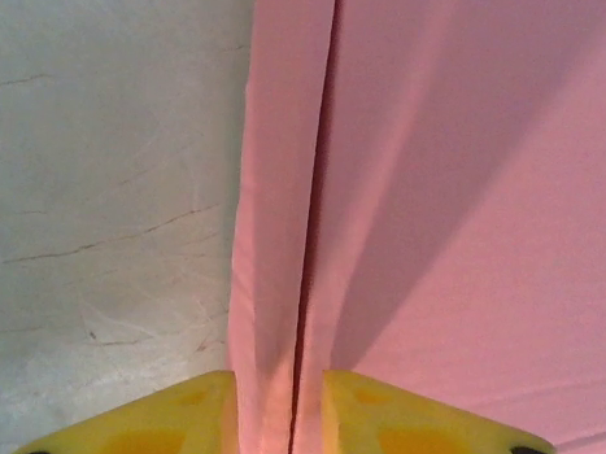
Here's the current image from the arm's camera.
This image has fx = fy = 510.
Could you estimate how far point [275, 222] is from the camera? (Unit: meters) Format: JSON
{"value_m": 0.112}
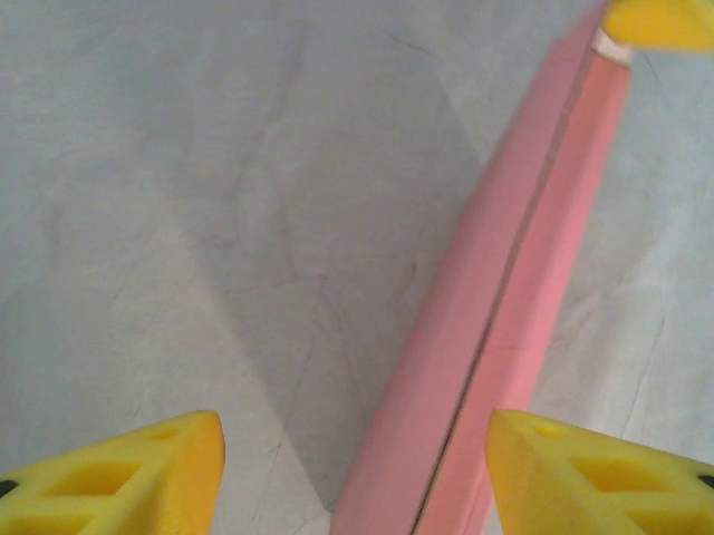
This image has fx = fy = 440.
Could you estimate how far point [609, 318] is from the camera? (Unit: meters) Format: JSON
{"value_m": 0.257}
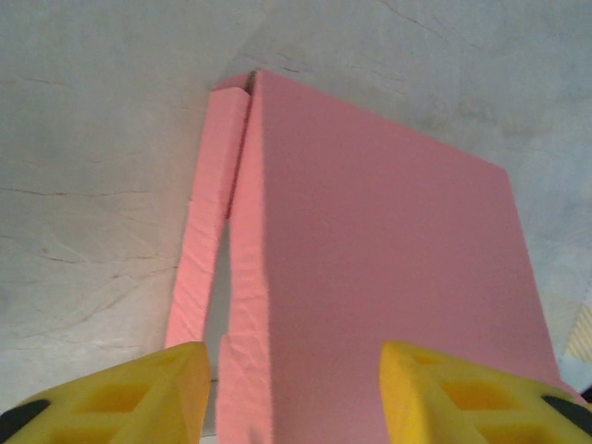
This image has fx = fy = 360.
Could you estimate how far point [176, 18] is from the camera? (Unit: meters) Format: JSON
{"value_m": 0.126}
